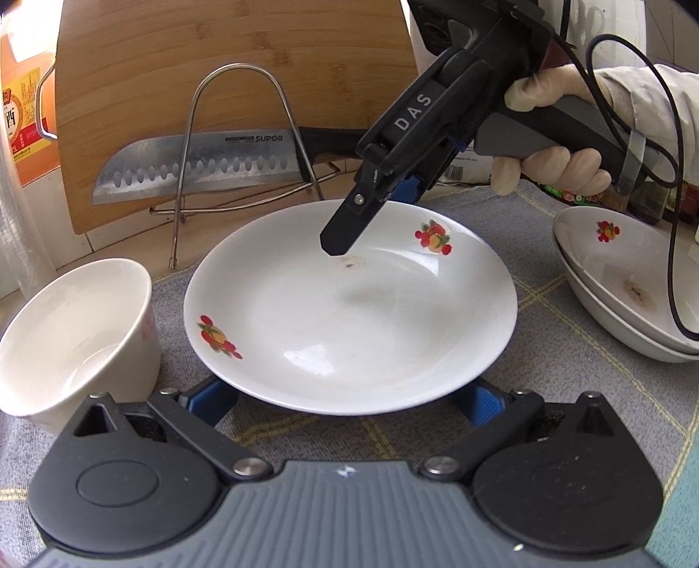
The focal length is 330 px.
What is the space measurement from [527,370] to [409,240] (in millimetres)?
123

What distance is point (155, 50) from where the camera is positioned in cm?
17.5

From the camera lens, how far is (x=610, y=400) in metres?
0.13

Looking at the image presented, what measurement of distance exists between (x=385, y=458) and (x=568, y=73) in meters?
0.23

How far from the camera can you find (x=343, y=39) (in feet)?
0.79

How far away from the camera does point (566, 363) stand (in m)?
0.15

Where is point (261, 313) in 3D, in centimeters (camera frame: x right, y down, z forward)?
(-5.0, 1.1, 18.8)

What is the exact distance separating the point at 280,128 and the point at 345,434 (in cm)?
23.1

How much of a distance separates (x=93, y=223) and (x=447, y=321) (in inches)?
10.63

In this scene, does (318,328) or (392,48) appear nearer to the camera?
(318,328)

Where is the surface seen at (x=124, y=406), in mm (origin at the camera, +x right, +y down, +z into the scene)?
(-70, 36, 81)

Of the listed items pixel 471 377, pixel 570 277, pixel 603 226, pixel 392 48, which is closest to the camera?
pixel 471 377

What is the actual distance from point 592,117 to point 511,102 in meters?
0.06

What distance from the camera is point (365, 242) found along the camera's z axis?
23.8cm

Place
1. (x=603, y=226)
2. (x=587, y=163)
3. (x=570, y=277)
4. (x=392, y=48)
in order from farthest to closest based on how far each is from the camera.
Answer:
(x=392, y=48)
(x=603, y=226)
(x=570, y=277)
(x=587, y=163)

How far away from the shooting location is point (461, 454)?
63 millimetres

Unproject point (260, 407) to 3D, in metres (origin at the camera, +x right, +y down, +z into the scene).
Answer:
(-0.040, 0.054, 0.144)

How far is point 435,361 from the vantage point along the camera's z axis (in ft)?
0.50

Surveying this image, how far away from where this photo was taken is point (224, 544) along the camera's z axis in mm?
38

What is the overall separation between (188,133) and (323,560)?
10.07 inches

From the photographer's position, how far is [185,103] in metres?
0.20

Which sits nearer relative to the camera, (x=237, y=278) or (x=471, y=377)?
(x=471, y=377)

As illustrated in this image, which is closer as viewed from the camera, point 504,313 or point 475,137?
point 504,313
